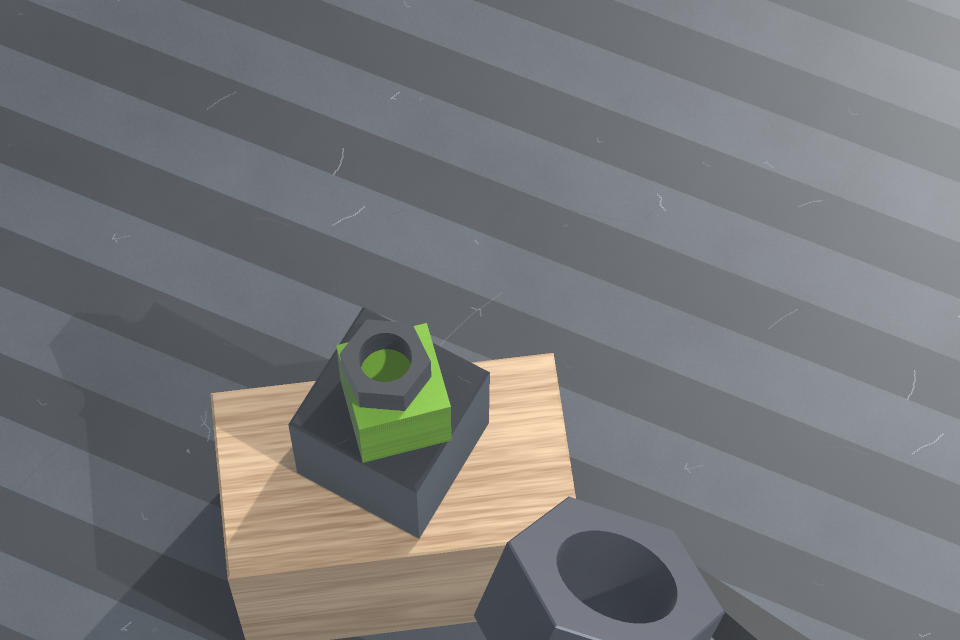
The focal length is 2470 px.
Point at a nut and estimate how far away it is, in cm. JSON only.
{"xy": [599, 574], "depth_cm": 40.7}
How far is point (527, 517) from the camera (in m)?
0.658
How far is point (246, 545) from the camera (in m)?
0.654
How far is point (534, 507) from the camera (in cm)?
65.9
